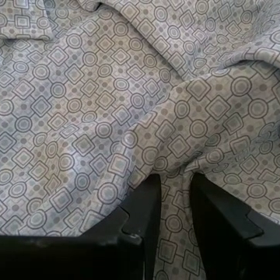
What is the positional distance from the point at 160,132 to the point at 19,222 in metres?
0.07

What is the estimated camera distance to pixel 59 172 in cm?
11.4

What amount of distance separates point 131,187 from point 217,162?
3.7cm

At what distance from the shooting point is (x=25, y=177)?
0.12m

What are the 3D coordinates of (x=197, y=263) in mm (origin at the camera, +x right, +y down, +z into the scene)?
(23, 50, 100)

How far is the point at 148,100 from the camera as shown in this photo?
0.13m

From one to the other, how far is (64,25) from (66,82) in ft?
0.13

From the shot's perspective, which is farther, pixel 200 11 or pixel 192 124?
pixel 200 11

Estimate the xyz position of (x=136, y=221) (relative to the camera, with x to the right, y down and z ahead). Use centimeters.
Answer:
(-0.1, 2.1, 6.5)

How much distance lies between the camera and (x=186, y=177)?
10.7 centimetres

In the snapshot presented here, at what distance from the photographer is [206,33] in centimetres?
14.4

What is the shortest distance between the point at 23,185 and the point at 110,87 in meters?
0.06

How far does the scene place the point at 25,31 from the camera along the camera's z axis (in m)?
0.15

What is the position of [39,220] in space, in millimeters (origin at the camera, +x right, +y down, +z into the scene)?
(-42, 34, 106)

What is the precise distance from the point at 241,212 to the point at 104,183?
0.06 meters

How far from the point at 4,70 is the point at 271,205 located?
0.15 m

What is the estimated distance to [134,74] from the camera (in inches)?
5.38

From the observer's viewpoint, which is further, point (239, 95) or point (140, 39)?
point (140, 39)

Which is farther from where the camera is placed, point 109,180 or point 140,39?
point 140,39

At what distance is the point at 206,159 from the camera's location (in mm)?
102

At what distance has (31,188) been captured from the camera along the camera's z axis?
114 millimetres
